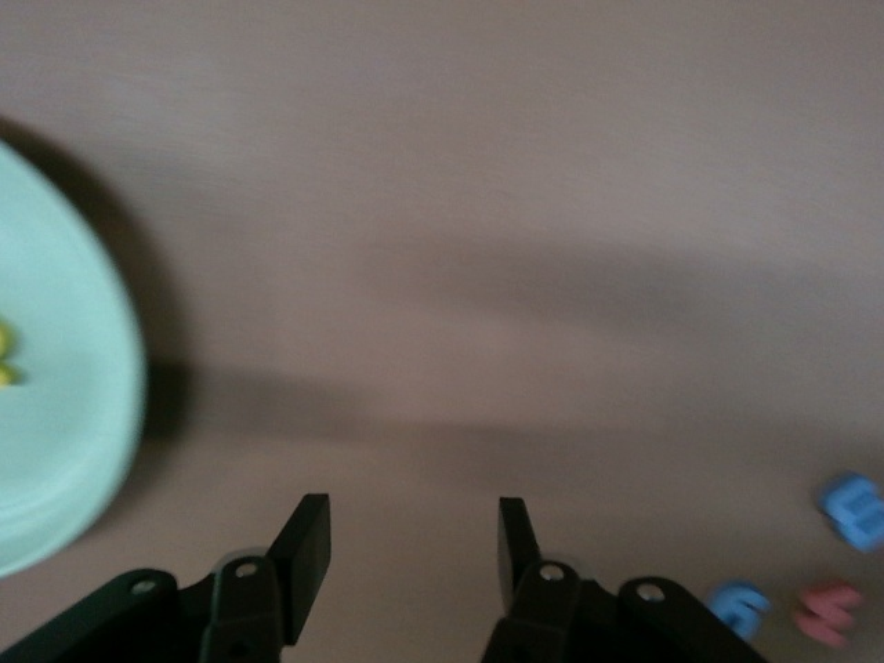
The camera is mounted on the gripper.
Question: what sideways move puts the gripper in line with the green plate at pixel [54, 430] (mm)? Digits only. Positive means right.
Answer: -156

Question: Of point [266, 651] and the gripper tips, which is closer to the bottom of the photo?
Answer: point [266, 651]

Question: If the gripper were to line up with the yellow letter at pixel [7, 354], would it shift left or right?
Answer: left

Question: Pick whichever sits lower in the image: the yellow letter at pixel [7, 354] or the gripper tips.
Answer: the gripper tips

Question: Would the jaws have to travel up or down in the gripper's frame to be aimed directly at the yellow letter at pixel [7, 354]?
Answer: up

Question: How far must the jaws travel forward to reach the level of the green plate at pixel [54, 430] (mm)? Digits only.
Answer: 63

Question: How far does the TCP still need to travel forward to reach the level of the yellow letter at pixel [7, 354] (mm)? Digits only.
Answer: 59

